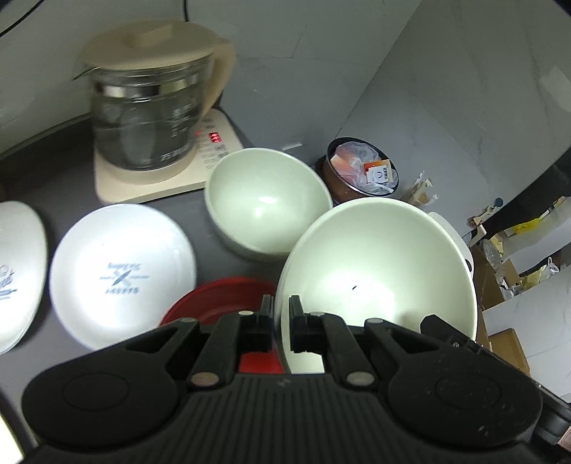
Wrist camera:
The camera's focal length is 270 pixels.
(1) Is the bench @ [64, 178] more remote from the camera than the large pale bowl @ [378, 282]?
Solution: Yes
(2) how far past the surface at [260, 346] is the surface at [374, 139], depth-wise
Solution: ~728 mm
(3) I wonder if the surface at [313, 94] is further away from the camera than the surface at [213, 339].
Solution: Yes
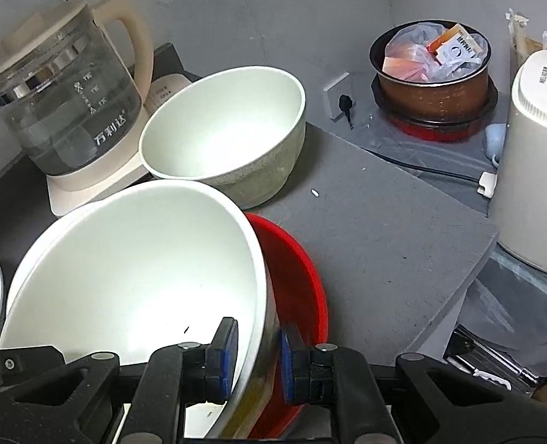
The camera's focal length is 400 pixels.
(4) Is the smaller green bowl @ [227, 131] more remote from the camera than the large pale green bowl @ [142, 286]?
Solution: Yes
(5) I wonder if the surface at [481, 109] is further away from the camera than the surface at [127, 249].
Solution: Yes
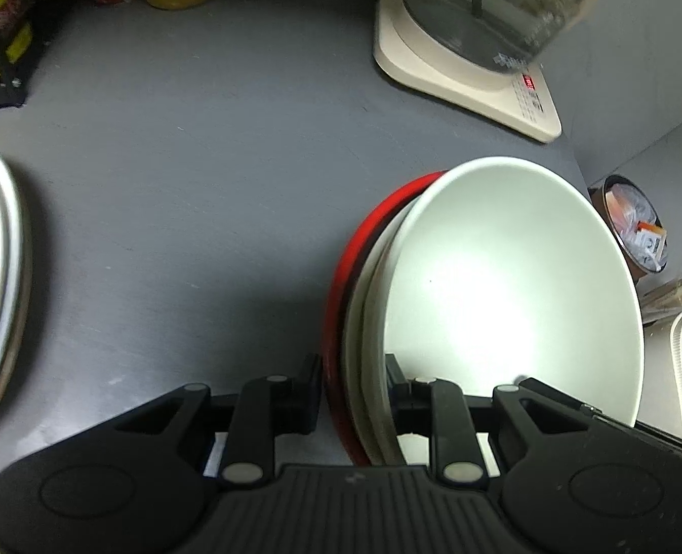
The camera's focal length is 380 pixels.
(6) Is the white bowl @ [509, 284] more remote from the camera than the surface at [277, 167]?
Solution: No
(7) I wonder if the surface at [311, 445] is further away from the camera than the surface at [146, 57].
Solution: No
